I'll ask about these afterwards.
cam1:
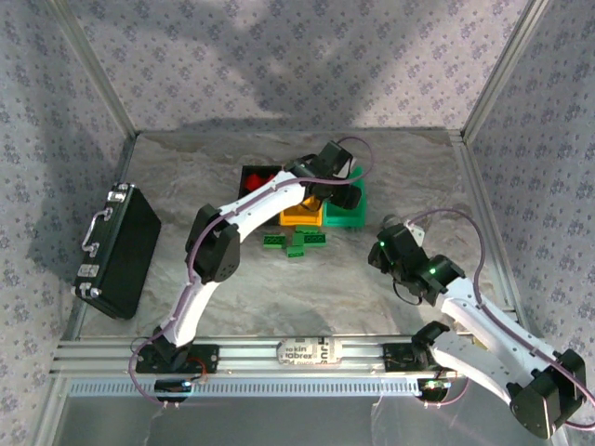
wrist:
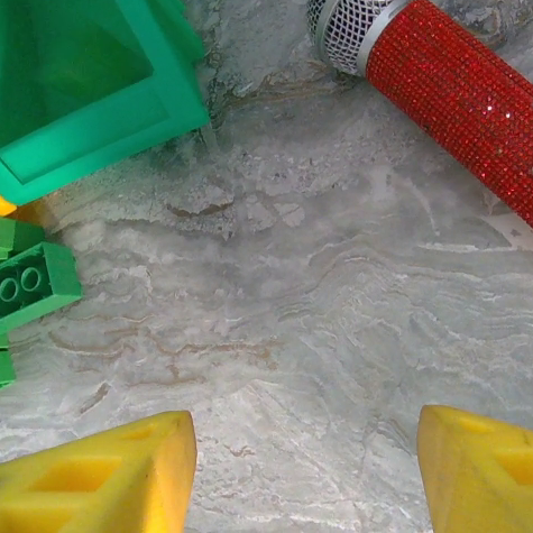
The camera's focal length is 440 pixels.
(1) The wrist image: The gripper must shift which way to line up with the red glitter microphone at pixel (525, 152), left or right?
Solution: right
